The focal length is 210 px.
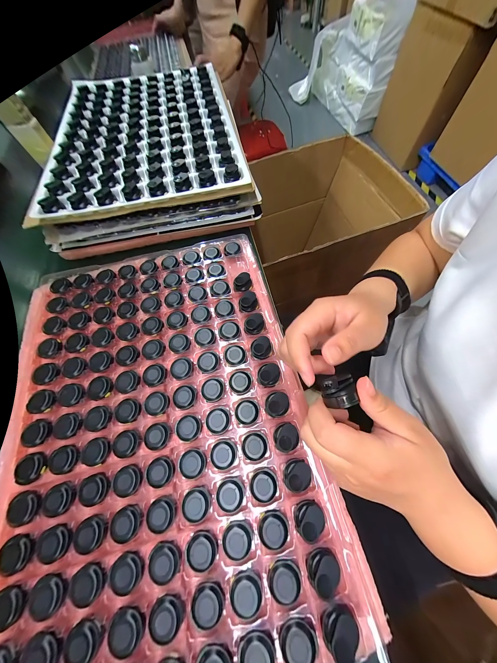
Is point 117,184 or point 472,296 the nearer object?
point 472,296

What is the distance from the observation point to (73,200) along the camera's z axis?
327 millimetres

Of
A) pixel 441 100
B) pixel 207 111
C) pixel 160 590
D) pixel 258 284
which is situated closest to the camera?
pixel 160 590

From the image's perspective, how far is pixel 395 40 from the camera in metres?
1.169

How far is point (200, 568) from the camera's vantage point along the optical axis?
19.6 centimetres

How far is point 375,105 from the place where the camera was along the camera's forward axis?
4.587ft

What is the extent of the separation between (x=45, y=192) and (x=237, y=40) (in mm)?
810

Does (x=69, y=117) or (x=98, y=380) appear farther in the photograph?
(x=69, y=117)

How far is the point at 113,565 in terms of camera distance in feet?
0.661

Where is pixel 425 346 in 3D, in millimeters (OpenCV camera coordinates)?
(202, 17, 240)

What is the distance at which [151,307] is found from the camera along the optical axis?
0.318 m

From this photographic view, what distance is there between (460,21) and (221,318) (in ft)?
5.493

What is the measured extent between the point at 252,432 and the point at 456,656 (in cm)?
57.0

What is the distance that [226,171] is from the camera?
33.7 cm

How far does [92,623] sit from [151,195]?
1.659 ft

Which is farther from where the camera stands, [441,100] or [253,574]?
[441,100]

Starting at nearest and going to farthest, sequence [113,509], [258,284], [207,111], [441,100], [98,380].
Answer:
1. [113,509]
2. [98,380]
3. [258,284]
4. [207,111]
5. [441,100]

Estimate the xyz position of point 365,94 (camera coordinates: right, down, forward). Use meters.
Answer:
(0.748, -1.516, 1.345)

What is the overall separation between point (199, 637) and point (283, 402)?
20.6 cm

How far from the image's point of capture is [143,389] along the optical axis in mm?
270

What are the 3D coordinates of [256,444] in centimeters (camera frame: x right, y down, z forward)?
(0.8, 12.7, 23.7)

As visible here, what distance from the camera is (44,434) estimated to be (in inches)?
9.94

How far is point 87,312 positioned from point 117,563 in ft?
0.997
